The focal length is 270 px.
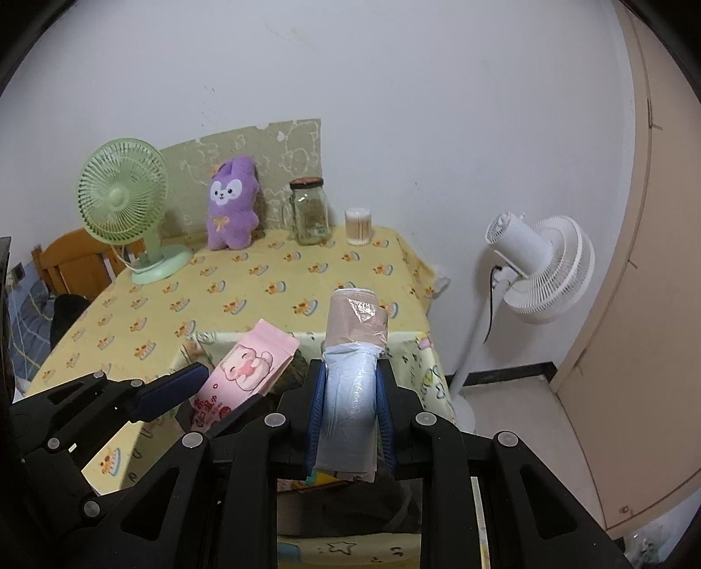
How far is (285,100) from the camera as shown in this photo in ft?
1.584

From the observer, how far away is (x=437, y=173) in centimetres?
58.4

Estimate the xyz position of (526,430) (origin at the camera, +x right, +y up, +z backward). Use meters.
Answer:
(0.744, -0.543, -0.849)

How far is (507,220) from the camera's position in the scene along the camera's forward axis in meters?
0.491

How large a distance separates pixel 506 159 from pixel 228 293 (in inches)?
28.29

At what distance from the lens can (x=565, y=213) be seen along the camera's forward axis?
0.604 metres

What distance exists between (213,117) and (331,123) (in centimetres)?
29.7

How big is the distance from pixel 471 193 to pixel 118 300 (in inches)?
34.28

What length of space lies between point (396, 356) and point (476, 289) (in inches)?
26.63

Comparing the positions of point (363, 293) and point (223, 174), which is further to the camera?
point (223, 174)

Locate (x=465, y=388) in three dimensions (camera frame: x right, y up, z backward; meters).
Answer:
(0.515, -0.389, -1.070)

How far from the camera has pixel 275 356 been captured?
14.6cm

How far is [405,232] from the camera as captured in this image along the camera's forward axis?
67.5 cm

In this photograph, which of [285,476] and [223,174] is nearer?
[285,476]

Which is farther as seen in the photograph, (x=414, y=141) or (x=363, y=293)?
(x=414, y=141)

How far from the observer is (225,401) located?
0.135 metres

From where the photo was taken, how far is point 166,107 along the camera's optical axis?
446mm
